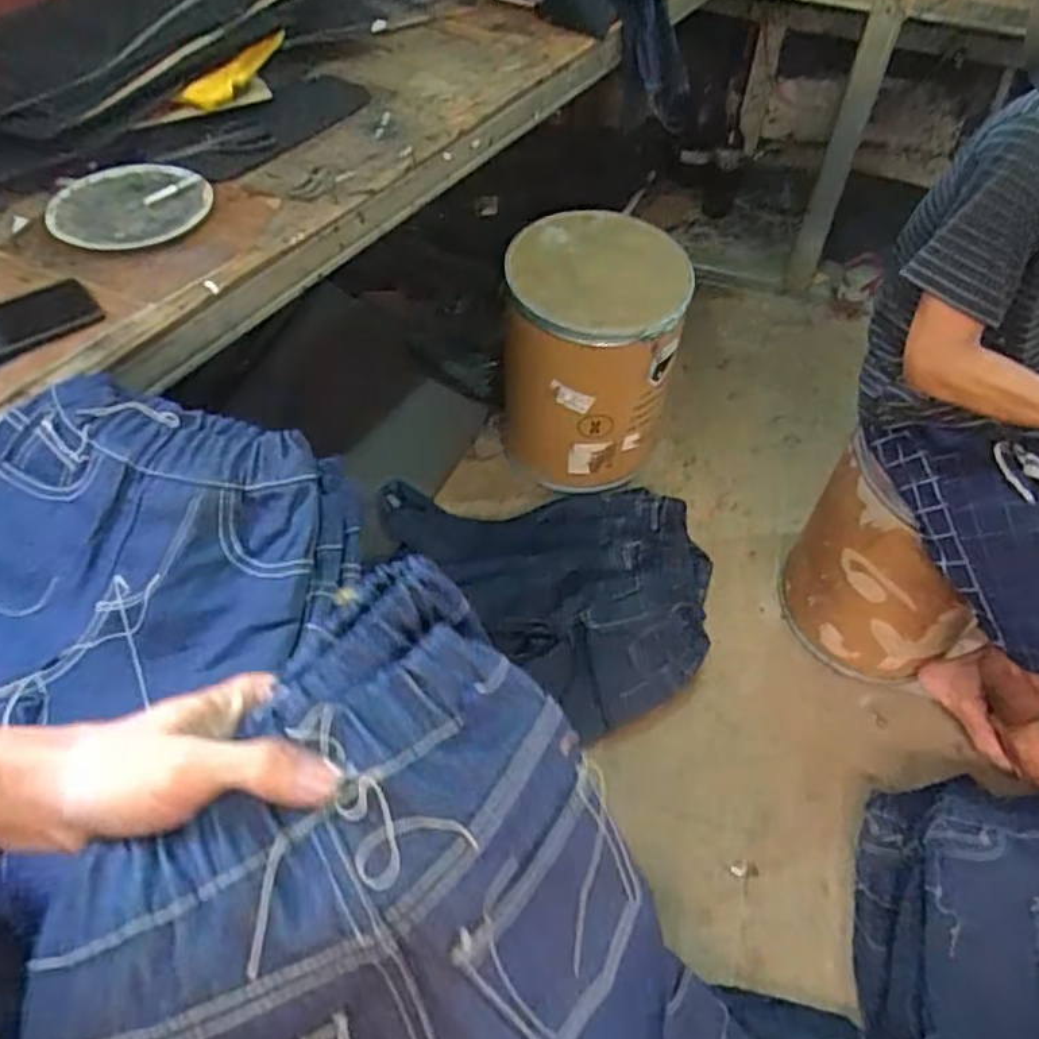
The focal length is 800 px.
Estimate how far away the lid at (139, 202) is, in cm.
93.5
